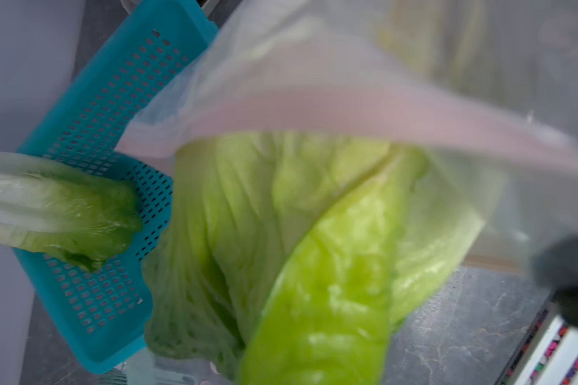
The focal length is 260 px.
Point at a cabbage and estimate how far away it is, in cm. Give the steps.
Location: (18, 200)
Opposite edges: (20, 248), (45, 159)
Span in the image = √((45 − 20)² + (248 − 159)²) = 92 px
Physical span ≈ 10.2 cm
Depth = focal length × physical span ÷ span in the image = 260 × 10.2 ÷ 92 = 28.8 cm
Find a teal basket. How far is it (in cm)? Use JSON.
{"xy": [98, 306], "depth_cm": 35.9}
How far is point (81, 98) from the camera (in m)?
0.284
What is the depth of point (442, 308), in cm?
32.2
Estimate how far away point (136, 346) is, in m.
0.303
